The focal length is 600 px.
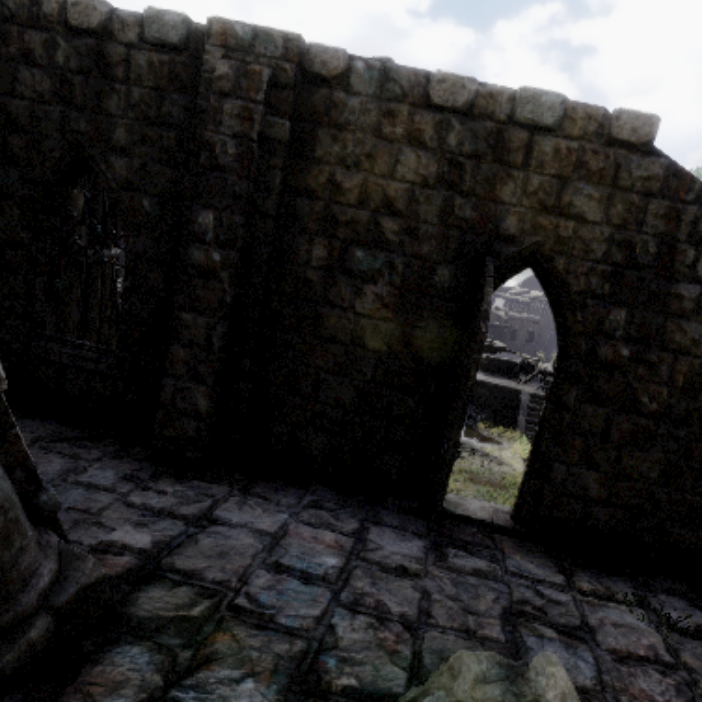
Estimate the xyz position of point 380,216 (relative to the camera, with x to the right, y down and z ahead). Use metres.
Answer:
(0.44, -1.83, 8.56)

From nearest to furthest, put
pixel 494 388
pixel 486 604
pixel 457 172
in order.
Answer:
pixel 486 604, pixel 457 172, pixel 494 388

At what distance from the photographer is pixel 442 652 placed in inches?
215

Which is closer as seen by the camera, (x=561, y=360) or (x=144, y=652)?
(x=144, y=652)

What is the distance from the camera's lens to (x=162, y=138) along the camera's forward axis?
29.7 feet

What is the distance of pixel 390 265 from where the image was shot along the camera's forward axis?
339 inches

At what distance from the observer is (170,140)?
9.04 metres

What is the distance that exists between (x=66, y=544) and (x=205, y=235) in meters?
4.81

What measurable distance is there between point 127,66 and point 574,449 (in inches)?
329

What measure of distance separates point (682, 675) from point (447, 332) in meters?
5.07

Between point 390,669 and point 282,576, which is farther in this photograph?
point 282,576

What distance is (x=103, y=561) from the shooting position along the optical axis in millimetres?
5963

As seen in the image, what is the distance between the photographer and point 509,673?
498cm

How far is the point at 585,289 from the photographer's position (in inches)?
321

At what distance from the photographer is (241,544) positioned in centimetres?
680

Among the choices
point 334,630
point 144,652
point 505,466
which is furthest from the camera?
point 505,466

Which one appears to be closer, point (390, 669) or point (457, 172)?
point (390, 669)

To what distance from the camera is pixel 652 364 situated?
8.07 metres

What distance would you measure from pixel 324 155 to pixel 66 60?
3.98 meters

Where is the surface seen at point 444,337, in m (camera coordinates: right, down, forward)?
(1.36, -0.16, 8.59)

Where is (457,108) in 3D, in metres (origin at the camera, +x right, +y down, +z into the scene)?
(1.42, -3.15, 8.18)

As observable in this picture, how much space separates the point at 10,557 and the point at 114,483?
3.78 m

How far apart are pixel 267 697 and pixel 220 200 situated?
20.4ft
